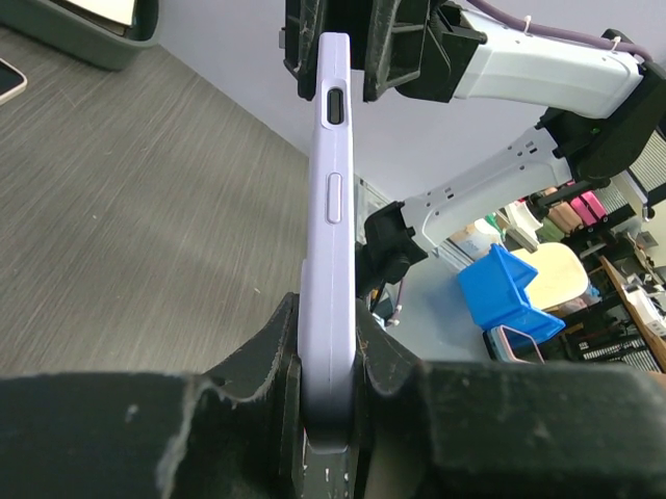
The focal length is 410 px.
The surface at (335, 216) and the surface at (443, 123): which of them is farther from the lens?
The surface at (443, 123)
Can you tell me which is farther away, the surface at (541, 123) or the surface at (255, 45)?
The surface at (255, 45)
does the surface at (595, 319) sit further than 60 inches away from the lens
Yes
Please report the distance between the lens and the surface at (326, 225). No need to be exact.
Around 4 inches
